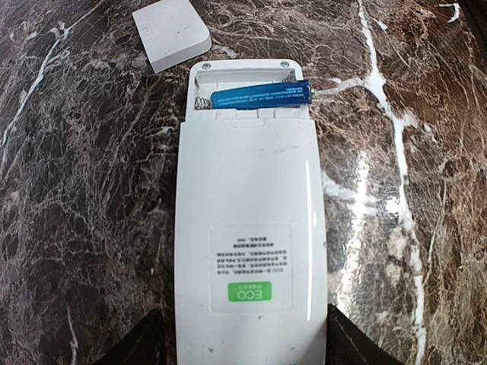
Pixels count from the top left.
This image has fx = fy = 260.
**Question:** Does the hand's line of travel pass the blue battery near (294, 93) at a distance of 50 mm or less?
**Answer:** No.

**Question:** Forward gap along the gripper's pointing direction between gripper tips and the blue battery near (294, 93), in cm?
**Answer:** The blue battery near (294, 93): 4.3 cm.

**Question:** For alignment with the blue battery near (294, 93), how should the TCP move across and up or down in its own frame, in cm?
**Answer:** It's 2.1 cm right and 8.0 cm up.

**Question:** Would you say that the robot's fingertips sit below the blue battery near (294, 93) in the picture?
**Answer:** Yes.

